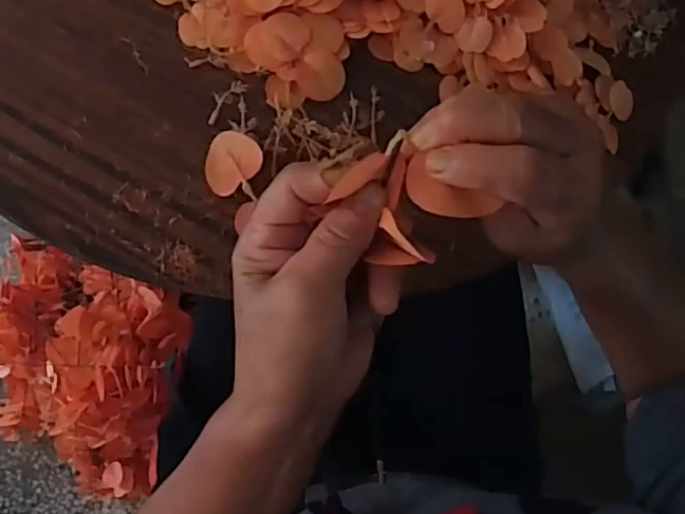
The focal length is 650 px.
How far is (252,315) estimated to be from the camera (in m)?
0.271

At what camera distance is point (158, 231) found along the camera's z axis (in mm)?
432

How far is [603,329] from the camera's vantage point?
0.369 m

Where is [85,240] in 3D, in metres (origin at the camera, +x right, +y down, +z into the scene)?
(-0.177, -0.010, 0.424)

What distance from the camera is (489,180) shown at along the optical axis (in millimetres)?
244

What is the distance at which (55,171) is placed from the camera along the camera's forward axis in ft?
1.412

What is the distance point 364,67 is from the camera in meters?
0.461

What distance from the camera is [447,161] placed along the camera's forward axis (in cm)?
25.2

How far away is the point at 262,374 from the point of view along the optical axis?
0.270m

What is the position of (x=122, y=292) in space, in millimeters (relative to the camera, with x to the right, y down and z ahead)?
(-300, 51, 857)

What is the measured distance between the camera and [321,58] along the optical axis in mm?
453
